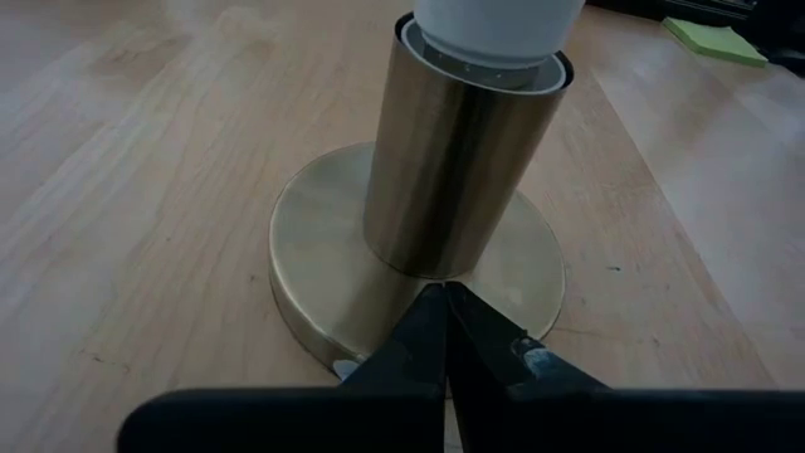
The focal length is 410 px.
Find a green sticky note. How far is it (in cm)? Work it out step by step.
Location: (715, 37)
Endpoints: (667, 30), (756, 50)
Apparent span = sqrt((756 - 667)**2 + (50 - 30)**2) = 91 px
True span ~ 9.9 cm
Depth = focal length * true span / apparent span = 410 * 9.9 / 91 = 44.6 cm
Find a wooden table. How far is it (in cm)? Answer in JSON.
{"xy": [138, 164], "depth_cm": 16.9}
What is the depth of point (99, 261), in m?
0.137
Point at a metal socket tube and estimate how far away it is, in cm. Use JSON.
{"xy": [459, 164], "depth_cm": 9.7}
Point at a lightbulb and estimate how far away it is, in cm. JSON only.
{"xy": [496, 25], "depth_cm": 8.2}
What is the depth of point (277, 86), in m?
0.231
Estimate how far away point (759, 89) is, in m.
0.404
